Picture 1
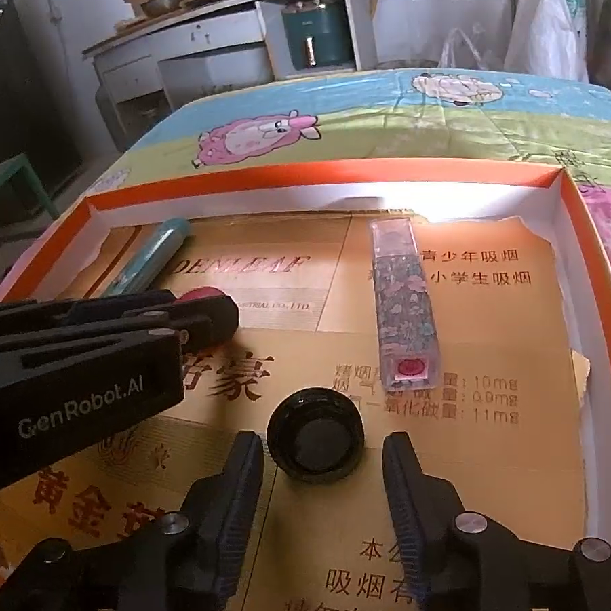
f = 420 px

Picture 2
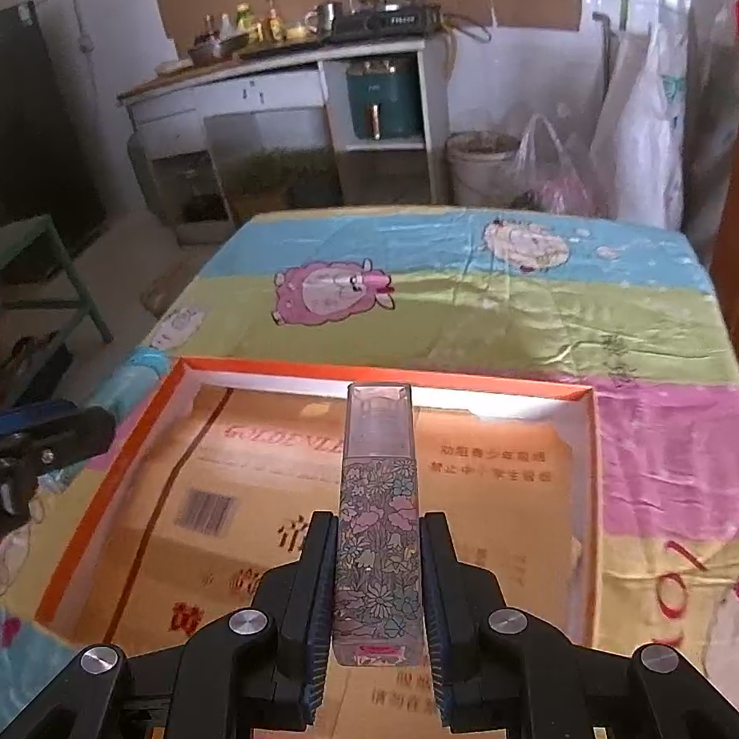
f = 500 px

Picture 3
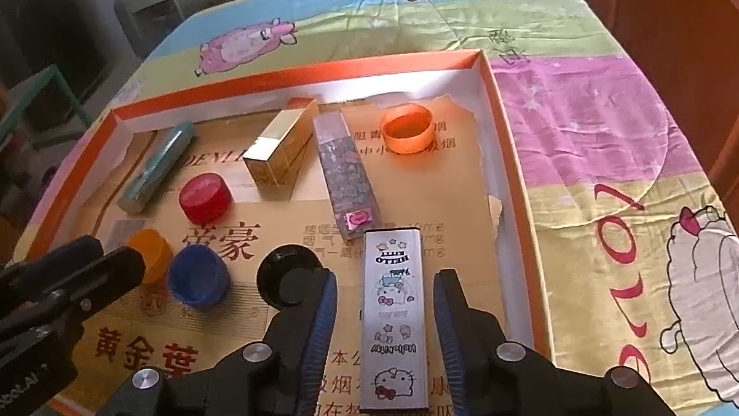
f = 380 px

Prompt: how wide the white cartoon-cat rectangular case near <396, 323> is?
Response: 2.4 cm

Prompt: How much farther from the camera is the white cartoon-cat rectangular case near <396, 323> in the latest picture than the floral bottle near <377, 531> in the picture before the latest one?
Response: 2.4 cm

